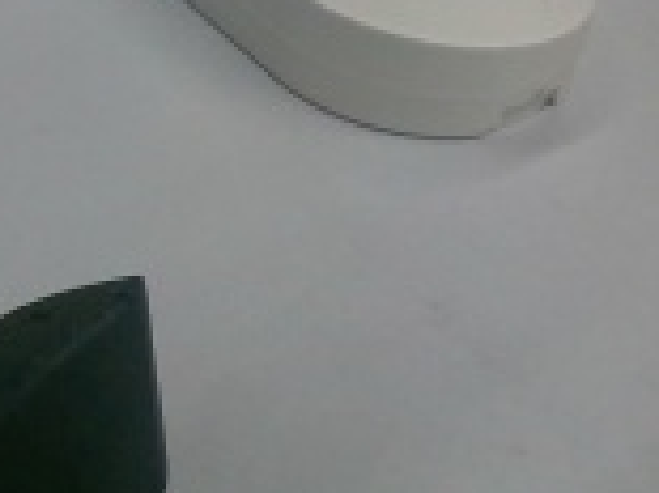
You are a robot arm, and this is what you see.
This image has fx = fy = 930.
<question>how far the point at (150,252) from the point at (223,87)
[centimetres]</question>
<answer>around 6.1 cm</answer>
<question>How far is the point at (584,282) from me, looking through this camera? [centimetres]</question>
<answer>around 21.7 cm</answer>
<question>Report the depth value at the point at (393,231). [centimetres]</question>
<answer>around 22.1 cm</answer>
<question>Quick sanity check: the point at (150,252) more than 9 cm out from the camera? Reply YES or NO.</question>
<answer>YES</answer>
